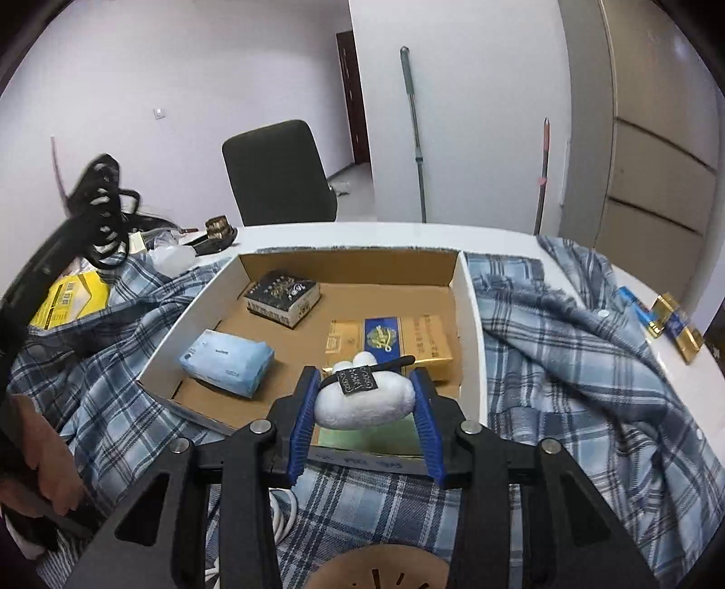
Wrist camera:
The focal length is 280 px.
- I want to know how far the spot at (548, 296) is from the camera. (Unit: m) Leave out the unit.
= 0.21
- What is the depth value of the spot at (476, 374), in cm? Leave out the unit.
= 15
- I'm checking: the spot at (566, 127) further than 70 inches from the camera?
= no
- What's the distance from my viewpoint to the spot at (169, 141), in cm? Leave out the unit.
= 128
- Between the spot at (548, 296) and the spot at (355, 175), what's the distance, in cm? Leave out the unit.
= 376
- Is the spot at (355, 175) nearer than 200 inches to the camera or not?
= yes
